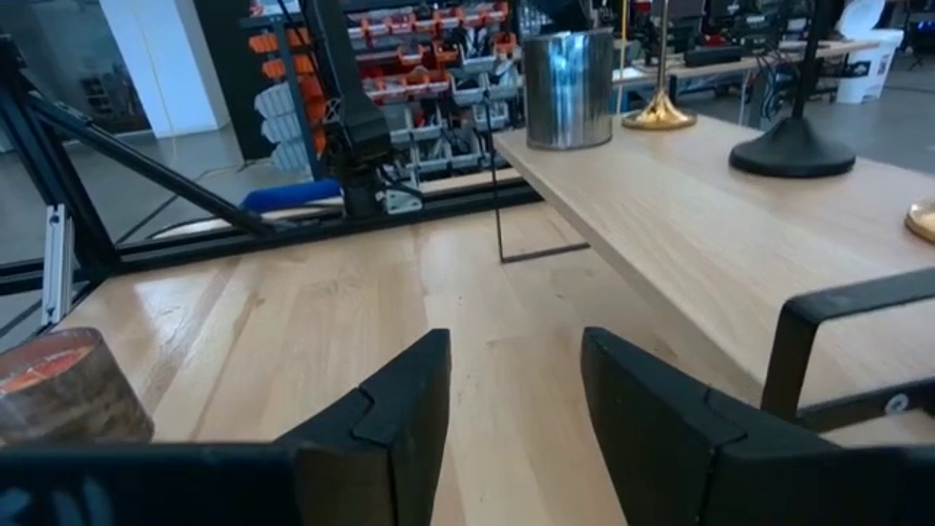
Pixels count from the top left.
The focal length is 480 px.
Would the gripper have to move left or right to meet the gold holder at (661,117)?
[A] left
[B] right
B
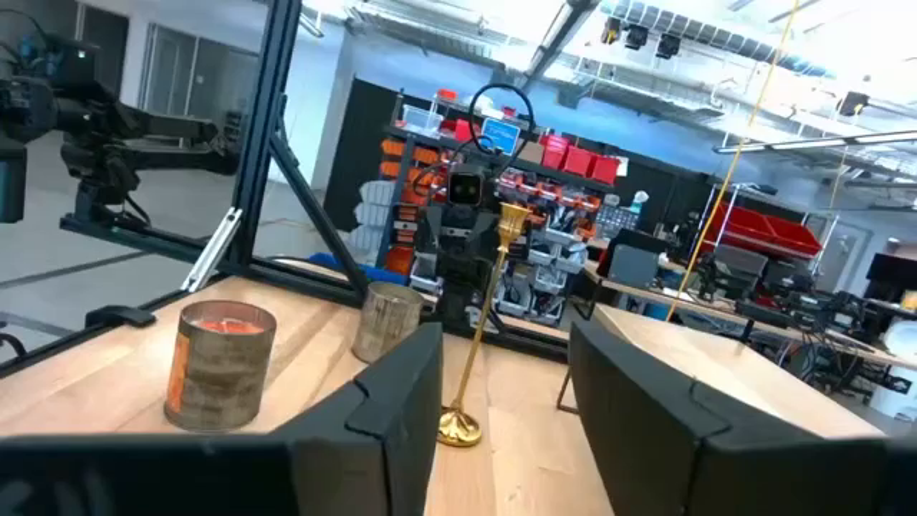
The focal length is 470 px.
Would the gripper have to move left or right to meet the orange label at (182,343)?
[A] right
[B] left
B
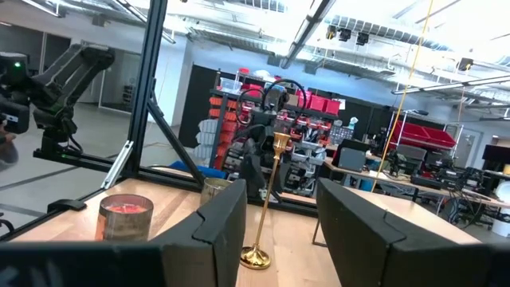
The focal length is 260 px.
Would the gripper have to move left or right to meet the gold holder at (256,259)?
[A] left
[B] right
A
